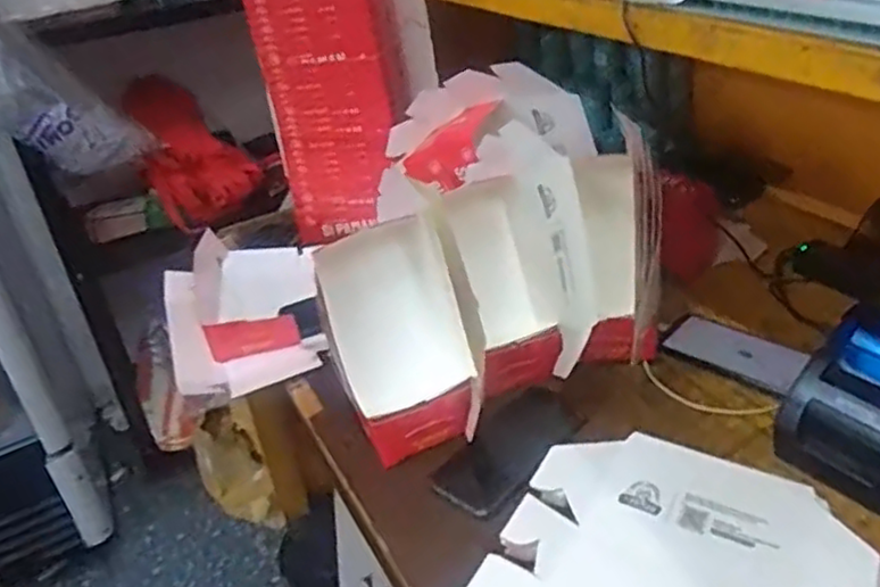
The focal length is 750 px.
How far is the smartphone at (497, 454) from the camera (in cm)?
81.0
